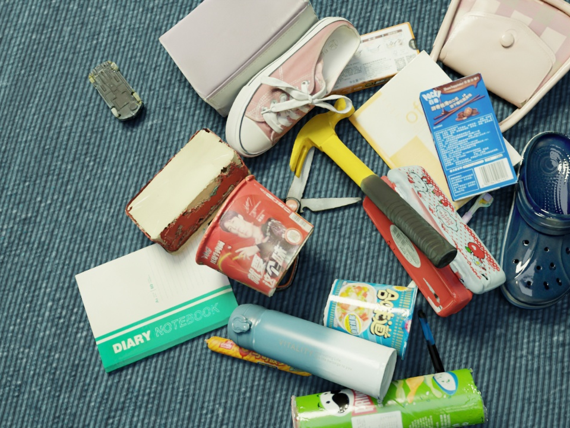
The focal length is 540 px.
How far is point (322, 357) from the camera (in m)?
0.67
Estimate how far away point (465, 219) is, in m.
0.76
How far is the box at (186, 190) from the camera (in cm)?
76.5
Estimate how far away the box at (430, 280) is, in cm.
72.9
